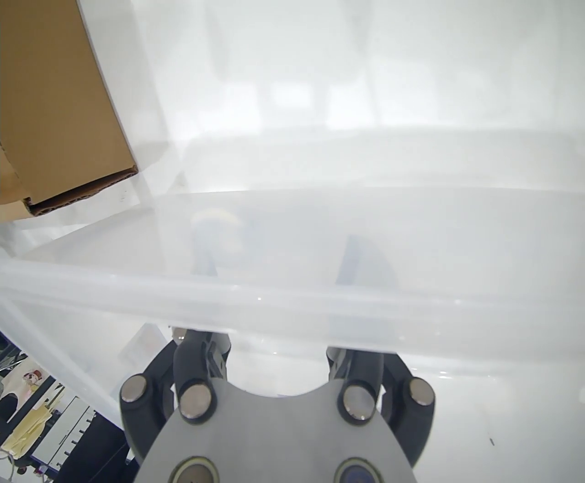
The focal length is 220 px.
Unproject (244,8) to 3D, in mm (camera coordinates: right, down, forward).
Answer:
(-18, -109, 94)

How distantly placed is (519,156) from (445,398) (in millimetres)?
215

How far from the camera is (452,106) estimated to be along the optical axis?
0.312 ft

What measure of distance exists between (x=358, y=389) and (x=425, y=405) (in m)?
0.027

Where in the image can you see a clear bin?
(292,296)

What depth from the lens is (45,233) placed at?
218mm

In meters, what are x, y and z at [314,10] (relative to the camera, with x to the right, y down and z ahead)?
(0.013, -0.103, 0.090)

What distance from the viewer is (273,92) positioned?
10.9 cm

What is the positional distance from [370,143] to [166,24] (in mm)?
120

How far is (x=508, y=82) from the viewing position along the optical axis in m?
0.085

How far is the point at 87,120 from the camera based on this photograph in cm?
10.4

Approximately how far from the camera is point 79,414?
93.88 inches

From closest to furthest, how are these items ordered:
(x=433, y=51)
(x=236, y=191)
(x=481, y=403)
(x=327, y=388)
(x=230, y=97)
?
(x=327, y=388) < (x=433, y=51) < (x=230, y=97) < (x=236, y=191) < (x=481, y=403)

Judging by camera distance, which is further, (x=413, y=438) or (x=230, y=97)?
(x=230, y=97)

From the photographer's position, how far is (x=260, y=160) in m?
0.127

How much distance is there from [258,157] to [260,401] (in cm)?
11.4

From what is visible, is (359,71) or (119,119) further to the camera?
(119,119)

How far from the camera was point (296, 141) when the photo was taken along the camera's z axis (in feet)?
0.389
